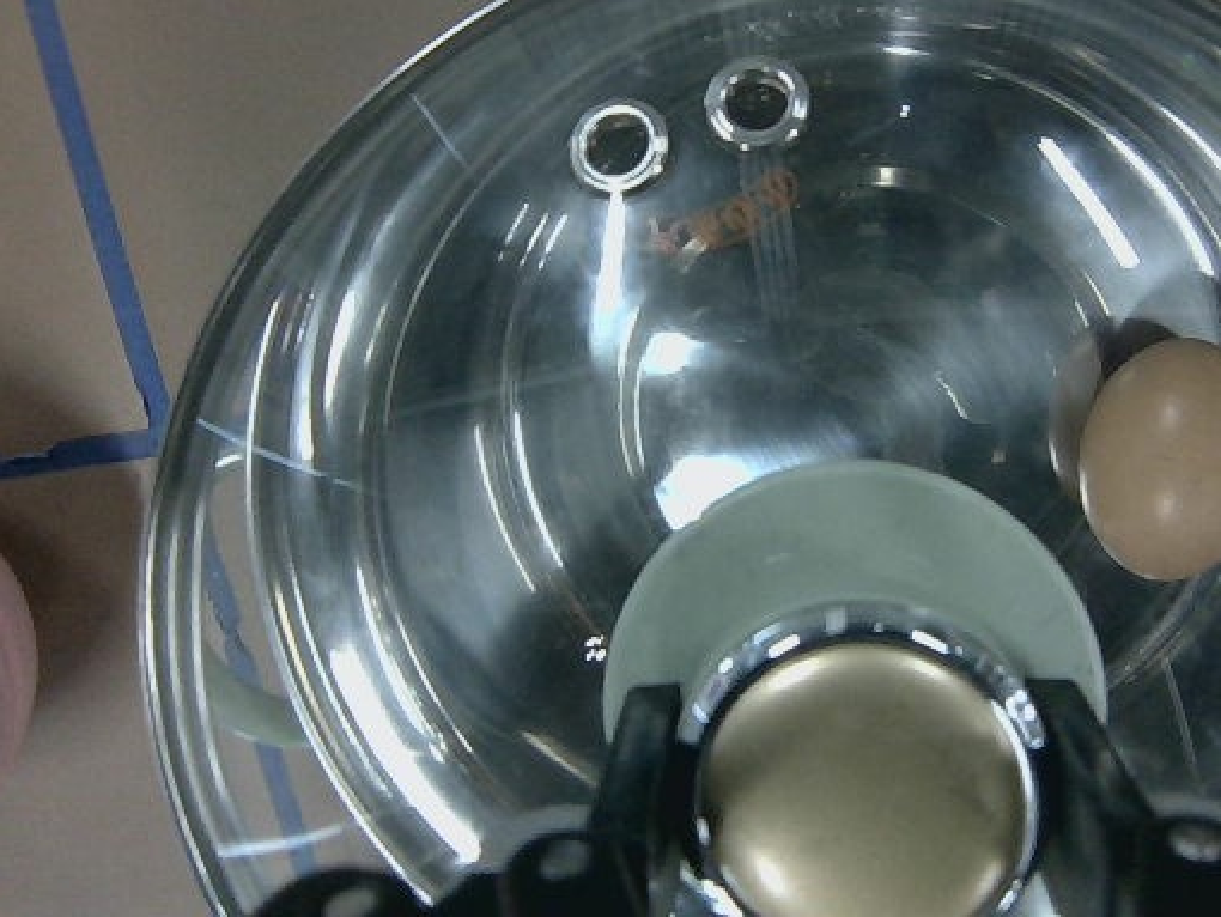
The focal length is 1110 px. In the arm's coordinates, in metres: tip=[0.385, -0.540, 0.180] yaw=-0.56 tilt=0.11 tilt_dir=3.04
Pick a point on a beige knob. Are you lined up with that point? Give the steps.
Beige knob: pixel (858, 774)
Spot straight below the gripper: (848, 743)
Offset right in the image ≈ 0.002 m
Offset up in the image ≈ 0.010 m, after correcting for the viewing angle (in raw pixels, the point is below the landing spot)
Image right, in the arm's axes = (cos(yaw), sin(yaw)) = (cos(-0.56), sin(-0.56)) = (0.847, -0.531)
Image up, in the arm's axes = (-sin(yaw), cos(yaw)) = (0.531, 0.847)
Move = offset right * image right + offset up * image up = 0.002 * (0.847, -0.531) + 0.010 * (0.531, 0.847) = (0.007, 0.007) m
Target = tip + move = (0.385, -0.540) + (0.007, 0.007) = (0.392, -0.533) m
Distance to move = sqrt(0.007^2 + 0.007^2) = 0.010 m
Lined up (within 0.02 m)? 0.010 < 0.02, so yes
